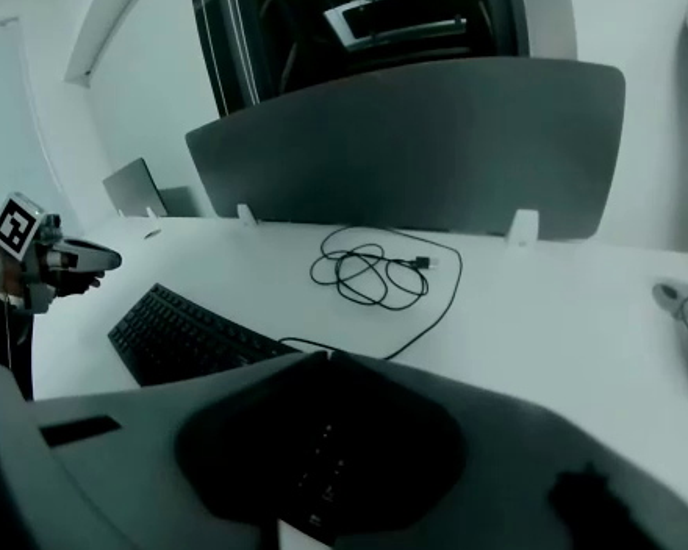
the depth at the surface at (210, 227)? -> Around 593 millimetres.
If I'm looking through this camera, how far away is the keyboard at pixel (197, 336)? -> Around 258 millimetres.
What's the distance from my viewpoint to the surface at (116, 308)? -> Around 360 millimetres.
